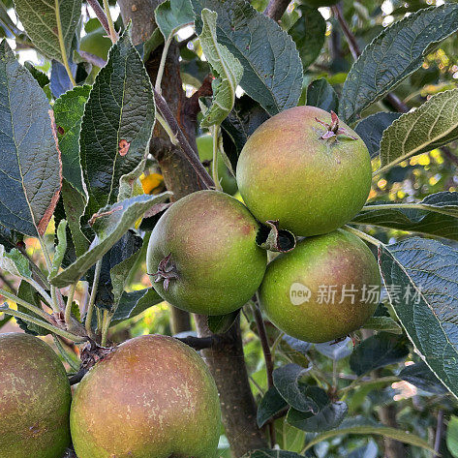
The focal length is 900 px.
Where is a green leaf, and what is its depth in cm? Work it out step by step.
Pixel: (12, 147)
Endpoints: (2, 43), (27, 234)
Span in pixels = √((27 - 2)² + (234 - 43)²) = 193 px
Actual span ≈ 8.5 cm
Distance from the camera = focal length · actual span / span in pixels = 900 · 8.5 / 193 = 39.6 cm
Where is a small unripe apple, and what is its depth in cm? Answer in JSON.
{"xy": [146, 418], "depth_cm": 34.5}
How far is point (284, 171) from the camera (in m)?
0.384
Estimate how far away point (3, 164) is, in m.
0.397
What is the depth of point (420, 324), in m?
0.376
